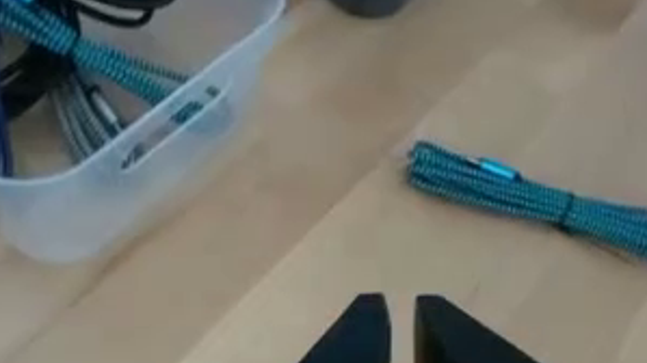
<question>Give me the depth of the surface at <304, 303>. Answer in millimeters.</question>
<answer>That's 299 mm.</answer>
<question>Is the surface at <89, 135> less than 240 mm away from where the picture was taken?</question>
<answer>no</answer>
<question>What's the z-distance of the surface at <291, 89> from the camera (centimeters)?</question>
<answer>Looks like 35.8 cm.</answer>
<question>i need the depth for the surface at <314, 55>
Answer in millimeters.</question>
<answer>Somewhere near 373 mm.</answer>
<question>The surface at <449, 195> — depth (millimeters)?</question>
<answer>Close to 338 mm.</answer>
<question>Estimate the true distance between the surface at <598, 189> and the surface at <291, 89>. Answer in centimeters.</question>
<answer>16.7 cm</answer>
